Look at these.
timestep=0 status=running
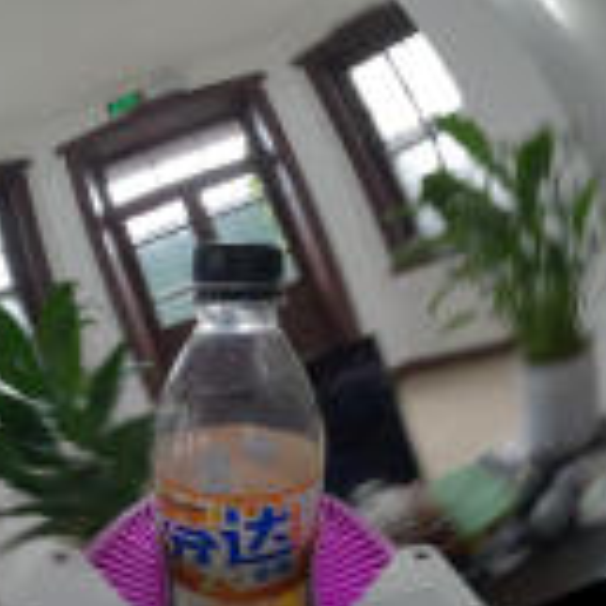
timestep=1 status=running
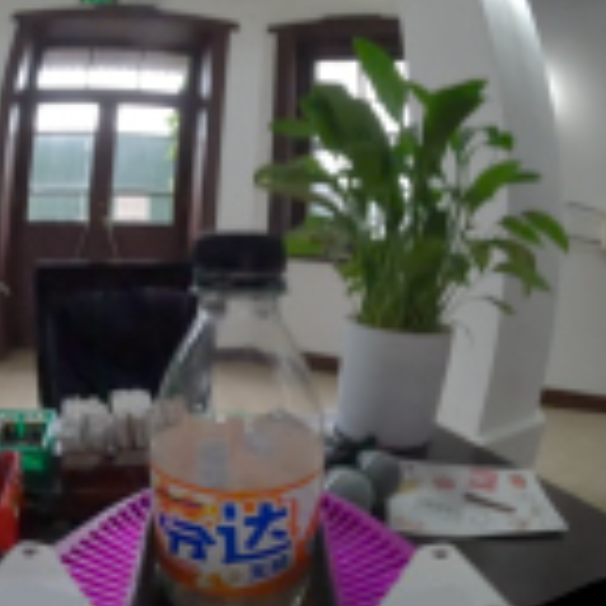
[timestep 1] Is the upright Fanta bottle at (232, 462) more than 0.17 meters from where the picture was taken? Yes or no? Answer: No
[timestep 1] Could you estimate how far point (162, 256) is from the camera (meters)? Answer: 3.57 meters
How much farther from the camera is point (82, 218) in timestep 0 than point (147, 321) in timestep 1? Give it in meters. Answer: 2.46 meters
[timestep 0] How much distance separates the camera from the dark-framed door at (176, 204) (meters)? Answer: 3.75 meters
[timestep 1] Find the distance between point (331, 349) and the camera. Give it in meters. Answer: 3.37 meters
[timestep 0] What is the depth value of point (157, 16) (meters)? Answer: 2.38 meters
